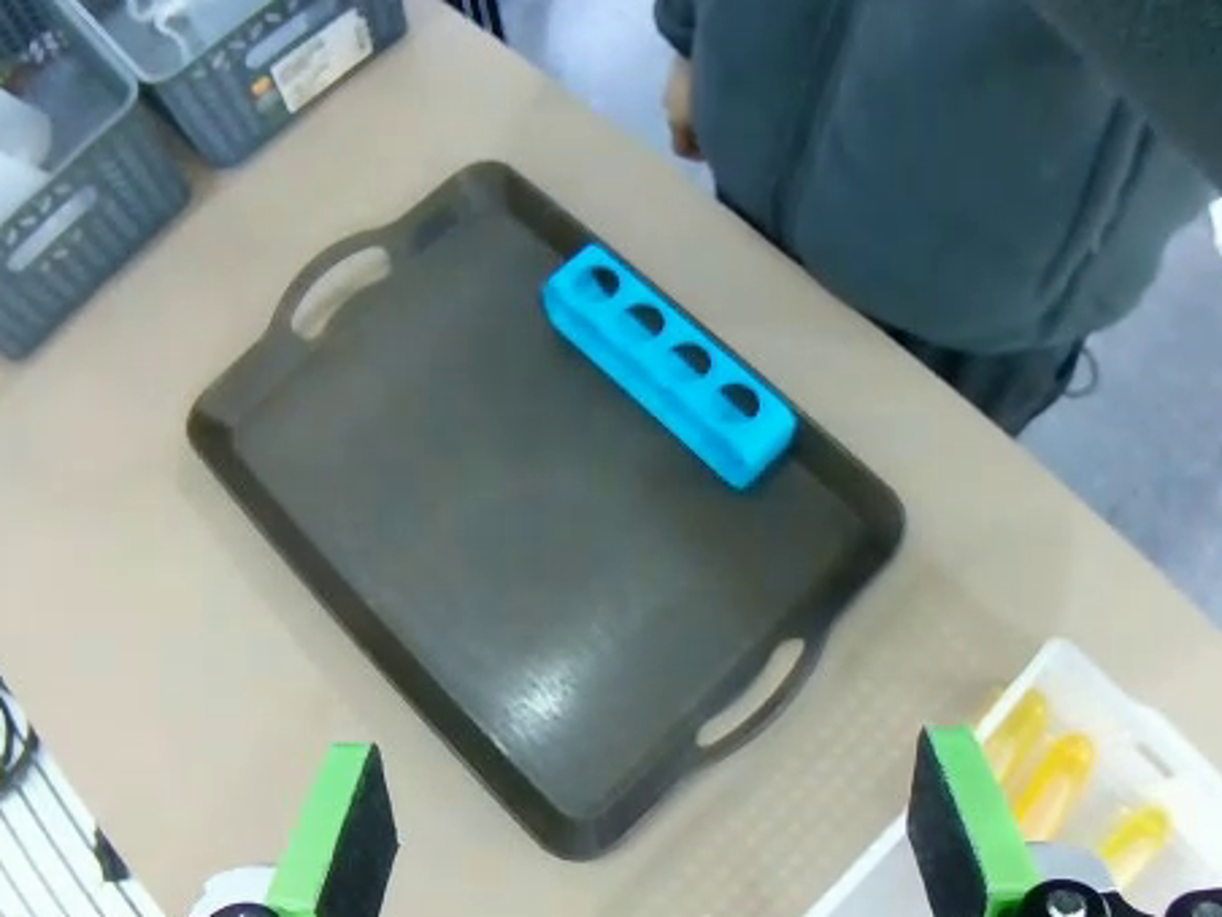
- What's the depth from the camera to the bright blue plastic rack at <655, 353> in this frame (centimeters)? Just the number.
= 57
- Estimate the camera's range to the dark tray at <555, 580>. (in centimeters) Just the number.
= 58
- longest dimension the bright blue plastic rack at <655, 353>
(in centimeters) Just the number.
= 18
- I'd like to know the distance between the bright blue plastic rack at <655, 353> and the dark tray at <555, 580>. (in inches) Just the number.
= 6
